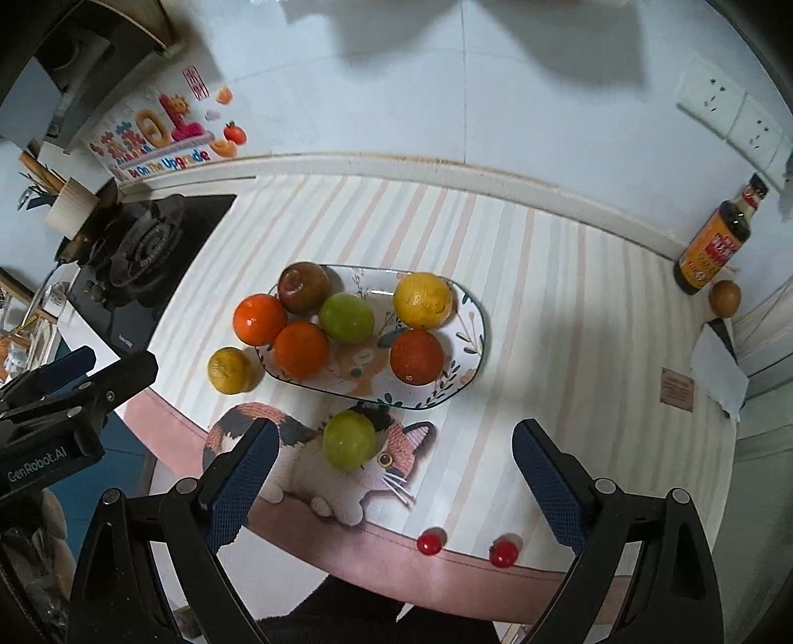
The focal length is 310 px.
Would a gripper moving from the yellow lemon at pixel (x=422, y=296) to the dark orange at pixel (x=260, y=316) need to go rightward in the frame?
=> no
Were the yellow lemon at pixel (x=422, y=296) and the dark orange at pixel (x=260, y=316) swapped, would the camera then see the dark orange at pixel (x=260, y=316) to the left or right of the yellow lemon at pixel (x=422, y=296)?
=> right
